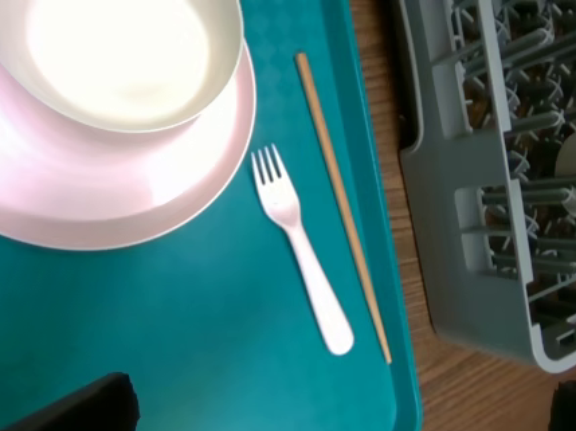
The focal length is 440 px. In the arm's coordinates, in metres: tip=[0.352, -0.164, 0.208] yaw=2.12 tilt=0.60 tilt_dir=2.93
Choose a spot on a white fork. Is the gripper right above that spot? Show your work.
White fork: pixel (279, 199)
Where the gripper would land: (205, 280)
Offset right in the image ≈ 0.048 m
Offset up in the image ≈ 0.055 m
Image right, in the arm's axes = (cos(yaw), sin(yaw)) = (cos(2.12), sin(2.12)) = (-0.522, 0.853)
Image up, in the arm's axes = (-sin(yaw), cos(yaw)) = (-0.853, -0.522)
Move = offset right × image right + offset up × image up = 0.048 × (-0.522, 0.853) + 0.055 × (-0.853, -0.522) = (-0.072, 0.012) m
Goal = tip + move = (0.352, -0.164) + (-0.072, 0.012) = (0.280, -0.152) m
Length of the move = √((-0.072)² + 0.012²) = 0.073 m
Lined up (within 0.02 m)? 0.073 ≥ 0.02, so no
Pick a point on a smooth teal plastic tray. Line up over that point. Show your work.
Smooth teal plastic tray: pixel (177, 310)
Where the gripper would land: (205, 280)
Offset right in the image ≈ -0.017 m
Offset up in the image ≈ -0.019 m
Image right, in the arm's axes = (cos(yaw), sin(yaw)) = (cos(2.12), sin(2.12)) = (-0.522, 0.853)
Image up, in the arm's axes = (-sin(yaw), cos(yaw)) = (-0.853, -0.522)
Move = offset right × image right + offset up × image up = -0.017 × (-0.522, 0.853) + (-0.019) × (-0.853, -0.522) = (0.025, -0.005) m
Goal = tip + move = (0.352, -0.164) + (0.025, -0.005) = (0.377, -0.169) m
Length of the move = √(0.025² + (-0.005)²) = 0.025 m
Lined up to begin with (within 0.02 m)? 0.025 ≥ 0.02, so no
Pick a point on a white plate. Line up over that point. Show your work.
White plate: pixel (67, 185)
Where the gripper would land: (205, 280)
Offset right in the image ≈ -0.078 m
Offset up in the image ≈ 0.058 m
Image right, in the arm's axes = (cos(yaw), sin(yaw)) = (cos(2.12), sin(2.12)) = (-0.522, 0.853)
Image up, in the arm's axes = (-sin(yaw), cos(yaw)) = (-0.853, -0.522)
Move = offset right × image right + offset up × image up = -0.078 × (-0.522, 0.853) + 0.058 × (-0.853, -0.522) = (-0.009, -0.097) m
Goal = tip + move = (0.352, -0.164) + (-0.009, -0.097) = (0.343, -0.261) m
Length of the move = √((-0.009)² + (-0.097)²) = 0.097 m
Lined up to begin with (within 0.02 m)? 0.097 ≥ 0.02, so no
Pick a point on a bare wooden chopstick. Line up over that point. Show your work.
Bare wooden chopstick: pixel (304, 65)
Where the gripper would land: (205, 280)
Offset right in the image ≈ 0.064 m
Offset up in the image ≈ 0.148 m
Image right, in the arm's axes = (cos(yaw), sin(yaw)) = (cos(2.12), sin(2.12)) = (-0.522, 0.853)
Image up, in the arm's axes = (-sin(yaw), cos(yaw)) = (-0.853, -0.522)
Move = offset right × image right + offset up × image up = 0.064 × (-0.522, 0.853) + 0.148 × (-0.853, -0.522) = (-0.160, -0.023) m
Goal = tip + move = (0.352, -0.164) + (-0.160, -0.023) = (0.192, -0.187) m
Length of the move = √((-0.160)² + (-0.023)²) = 0.162 m
Lined up to begin with (within 0.02 m)? 0.162 ≥ 0.02, so no
